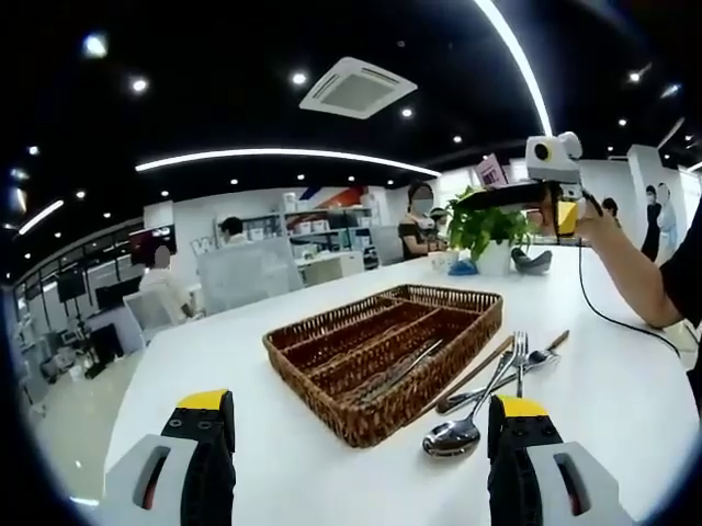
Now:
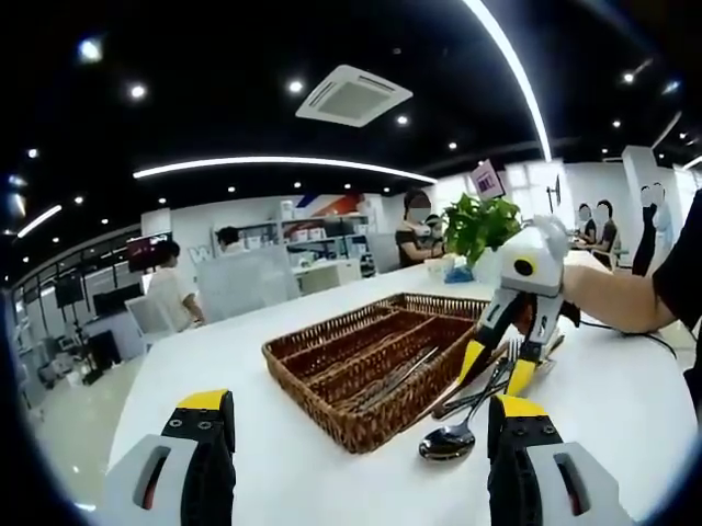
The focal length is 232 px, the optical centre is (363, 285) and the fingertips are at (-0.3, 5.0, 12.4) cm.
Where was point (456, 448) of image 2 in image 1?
[461, 444]
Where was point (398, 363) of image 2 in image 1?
[402, 355]
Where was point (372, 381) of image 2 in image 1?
[375, 374]
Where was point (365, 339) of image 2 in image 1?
[368, 330]
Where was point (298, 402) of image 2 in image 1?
[299, 394]
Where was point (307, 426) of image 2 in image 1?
[308, 419]
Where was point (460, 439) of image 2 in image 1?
[465, 434]
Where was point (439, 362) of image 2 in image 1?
[443, 354]
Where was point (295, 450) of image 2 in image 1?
[295, 444]
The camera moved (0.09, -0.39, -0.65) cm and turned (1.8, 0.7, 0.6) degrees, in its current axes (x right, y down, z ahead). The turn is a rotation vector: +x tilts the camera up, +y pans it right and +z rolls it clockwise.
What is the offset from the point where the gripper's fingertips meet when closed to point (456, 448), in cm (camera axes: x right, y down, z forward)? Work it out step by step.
Match in image 1: (461, 444)
Lens distortion: too large to triangulate
Depth by eye ≈ 14.1 cm
Right of the camera ≈ 7.5 cm
Down from the camera ≈ 13.2 cm
Offset = (right, down, depth) − fingertips = (7.5, 13.2, 14.1) − (-0.3, 5.0, 12.4) = (7.8, 8.2, 1.7) cm
Between the fingers? no
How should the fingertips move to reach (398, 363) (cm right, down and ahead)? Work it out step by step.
Match in image 1: (402, 355)
Lens distortion: small
Without the rotation = (402, 355) rotated by (-1.8, -0.7, -0.6) degrees = (400, 362)
Parallax in x = 400 − 398 = 2 px, too small to triangulate
Depth by eye ≈ 31.5 cm
Right of the camera ≈ 5.0 cm
Down from the camera ≈ 11.2 cm
Offset = (right, down, depth) − fingertips = (5.0, 11.2, 31.5) − (-0.3, 5.0, 12.4) = (5.3, 6.2, 19.1) cm
Between the fingers? no
